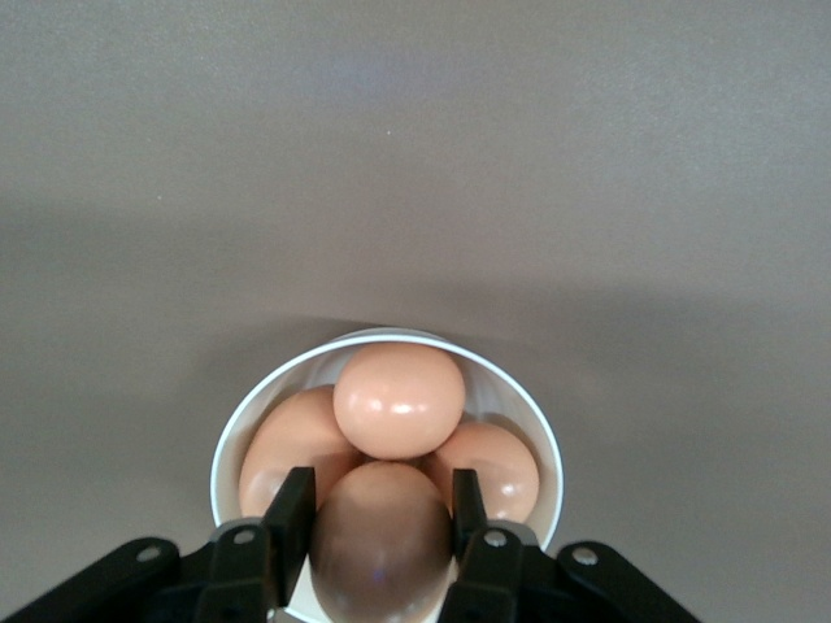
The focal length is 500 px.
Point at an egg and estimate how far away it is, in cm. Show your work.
Pixel: (399, 392)
Opposite edges: (334, 401), (464, 401)
Apparent size = 464 - 334 = 130 px
Actual size ≈ 4.3 cm
Depth = focal length × actual size / apparent size = 500 × 4.3 / 130 = 16.5 cm
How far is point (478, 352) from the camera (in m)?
0.20
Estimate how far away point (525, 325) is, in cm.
20.2
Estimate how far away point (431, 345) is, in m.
0.17
